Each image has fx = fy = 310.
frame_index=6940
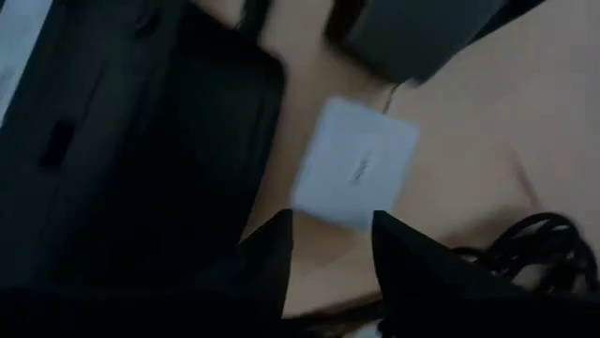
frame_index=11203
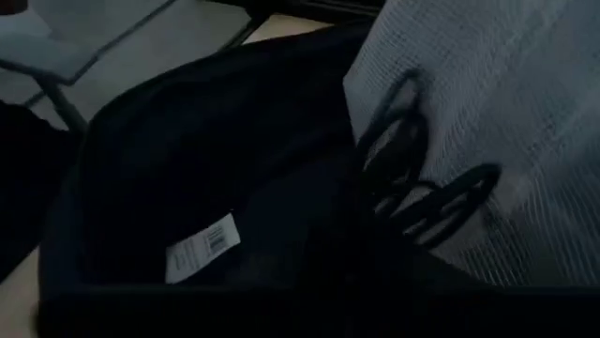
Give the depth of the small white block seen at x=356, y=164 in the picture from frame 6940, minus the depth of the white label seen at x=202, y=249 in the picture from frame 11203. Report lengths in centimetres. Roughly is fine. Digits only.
-7
